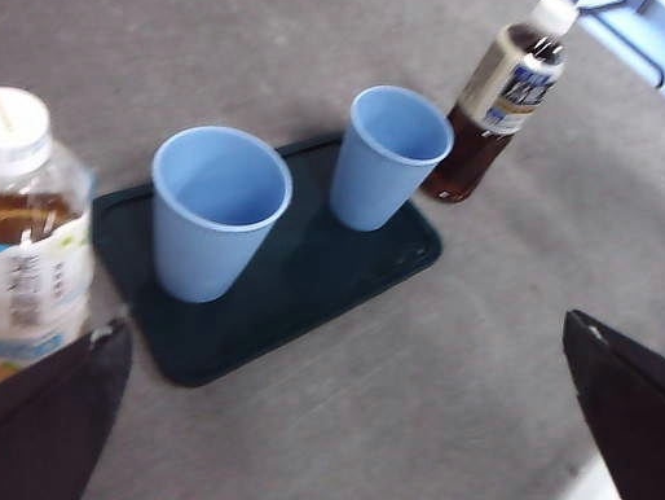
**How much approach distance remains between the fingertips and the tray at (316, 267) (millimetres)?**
The remaining forward travel before the fingers are even with the tray at (316, 267) is 316 millimetres.

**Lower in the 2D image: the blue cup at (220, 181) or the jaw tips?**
In the 2D image, the jaw tips appear lower than the blue cup at (220, 181).

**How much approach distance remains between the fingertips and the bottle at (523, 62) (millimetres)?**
The remaining forward travel before the fingers are even with the bottle at (523, 62) is 356 millimetres.

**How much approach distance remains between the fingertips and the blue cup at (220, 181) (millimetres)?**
The remaining forward travel before the fingers are even with the blue cup at (220, 181) is 279 millimetres.

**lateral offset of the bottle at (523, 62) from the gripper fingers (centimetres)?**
Compared with the fingertips, the bottle at (523, 62) sits off to the side by 13.3 centimetres right.

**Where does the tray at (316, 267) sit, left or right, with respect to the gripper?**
In the photo, the tray at (316, 267) is found to the left of the gripper.

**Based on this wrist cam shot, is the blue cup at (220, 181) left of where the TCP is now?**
yes

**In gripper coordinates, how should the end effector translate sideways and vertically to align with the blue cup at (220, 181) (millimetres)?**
The alignment correction needed for the blue cup at (220, 181) in the end effector's frame is 91 millimetres left and 66 millimetres down.

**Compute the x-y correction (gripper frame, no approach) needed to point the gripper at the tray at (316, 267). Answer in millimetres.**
In the gripper frame, pointing the fingers straight at the tray at (316, 267) calls for a shift of 28 millimetres left and 153 millimetres down.

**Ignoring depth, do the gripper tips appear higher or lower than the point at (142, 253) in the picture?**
The gripper tips are lower in the picture.

